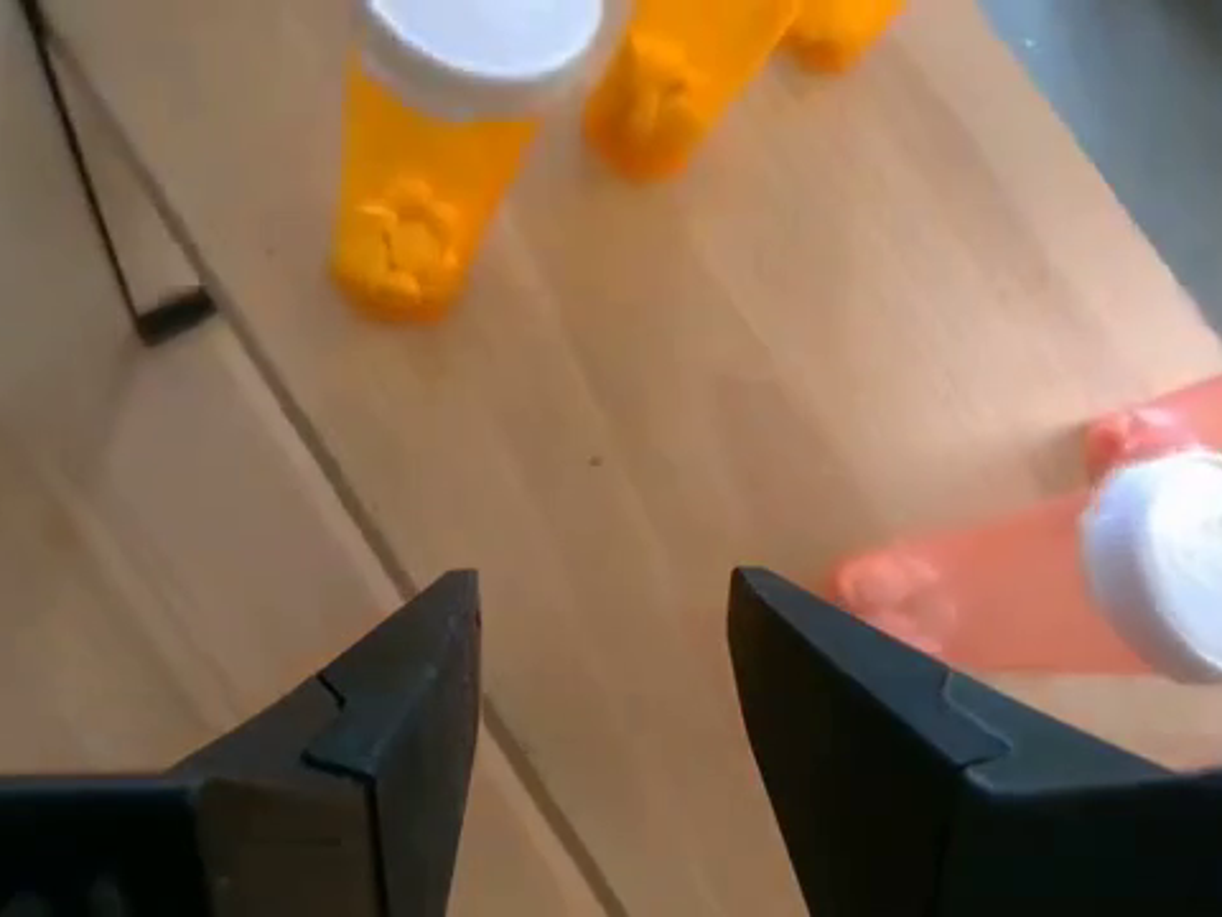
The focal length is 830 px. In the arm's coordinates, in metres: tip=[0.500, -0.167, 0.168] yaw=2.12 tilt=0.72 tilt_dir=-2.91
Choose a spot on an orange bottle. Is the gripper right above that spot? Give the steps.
Orange bottle: at (436, 154)
Going straight down, the gripper lands at: (567, 621)
Gap right in the picture: about -0.030 m
Gap up in the picture: about 0.049 m
Picture right, in the arm's axes = (cos(yaw), sin(yaw)) = (cos(2.12), sin(2.12)) = (-0.522, 0.853)
Picture up, in the arm's axes = (-sin(yaw), cos(yaw)) = (-0.853, -0.522)
Move = gap right * picture right + gap up * picture up = -0.030 * (-0.522, 0.853) + 0.049 * (-0.853, -0.522) = (-0.026, -0.051) m
Goal = tip + move = (0.500, -0.167) + (-0.026, -0.051) = (0.474, -0.218) m
Distance to move = sqrt((-0.026)^2 + (-0.051)^2) = 0.057 m
Lined up (within 0.02 m)? 0.057 >= 0.02, so no
